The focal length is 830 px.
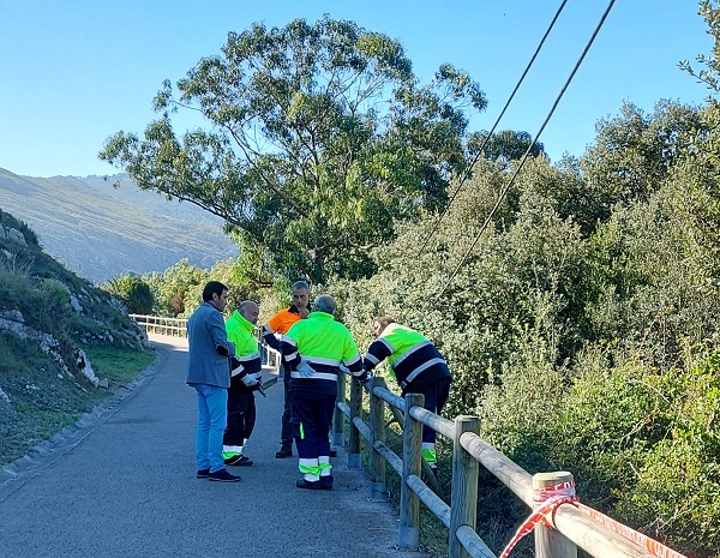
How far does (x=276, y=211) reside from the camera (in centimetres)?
2911

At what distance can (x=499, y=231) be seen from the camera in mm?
19938

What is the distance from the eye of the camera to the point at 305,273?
2812 cm

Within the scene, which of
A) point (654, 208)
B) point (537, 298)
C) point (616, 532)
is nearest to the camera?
point (616, 532)

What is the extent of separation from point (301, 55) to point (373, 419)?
80.7 ft

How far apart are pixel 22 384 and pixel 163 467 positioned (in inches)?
189

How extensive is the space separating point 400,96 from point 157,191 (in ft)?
31.0

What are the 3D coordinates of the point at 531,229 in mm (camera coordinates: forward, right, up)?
(16406, 3392, 976)

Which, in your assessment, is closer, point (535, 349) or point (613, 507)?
point (613, 507)

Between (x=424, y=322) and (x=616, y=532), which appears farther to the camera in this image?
(x=424, y=322)

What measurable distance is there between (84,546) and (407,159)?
21.5 meters

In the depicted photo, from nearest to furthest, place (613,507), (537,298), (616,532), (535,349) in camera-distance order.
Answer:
(616,532) → (613,507) → (535,349) → (537,298)

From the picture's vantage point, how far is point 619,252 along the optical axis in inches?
680

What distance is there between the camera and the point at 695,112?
23625 mm

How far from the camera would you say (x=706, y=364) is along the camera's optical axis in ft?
34.8

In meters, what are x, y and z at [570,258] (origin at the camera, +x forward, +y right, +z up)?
(15.87, 4.04, 0.39)

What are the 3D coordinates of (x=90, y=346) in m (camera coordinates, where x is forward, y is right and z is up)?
(21.48, -7.00, -1.75)

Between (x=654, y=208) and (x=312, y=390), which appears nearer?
(x=312, y=390)

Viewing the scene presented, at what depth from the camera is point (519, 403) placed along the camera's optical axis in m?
10.7

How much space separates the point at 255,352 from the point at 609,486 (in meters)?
4.38

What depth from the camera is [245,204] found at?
2967 cm

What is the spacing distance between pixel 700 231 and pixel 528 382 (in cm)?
296

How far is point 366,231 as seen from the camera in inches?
1032
